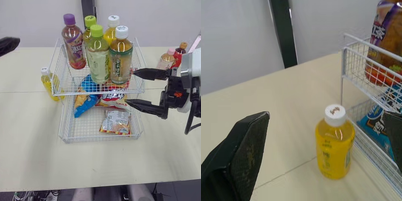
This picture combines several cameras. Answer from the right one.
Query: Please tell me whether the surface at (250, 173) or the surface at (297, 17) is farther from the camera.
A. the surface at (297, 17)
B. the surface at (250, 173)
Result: A
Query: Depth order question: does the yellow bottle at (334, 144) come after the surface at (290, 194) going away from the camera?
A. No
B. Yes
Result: A
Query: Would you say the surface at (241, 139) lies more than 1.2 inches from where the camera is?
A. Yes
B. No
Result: A
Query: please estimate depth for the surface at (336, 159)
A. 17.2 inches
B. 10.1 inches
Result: B
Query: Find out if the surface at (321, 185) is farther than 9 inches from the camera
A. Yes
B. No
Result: A
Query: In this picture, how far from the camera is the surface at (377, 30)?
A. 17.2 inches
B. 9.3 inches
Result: B
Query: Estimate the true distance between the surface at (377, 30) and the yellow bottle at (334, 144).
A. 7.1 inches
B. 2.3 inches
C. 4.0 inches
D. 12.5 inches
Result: A
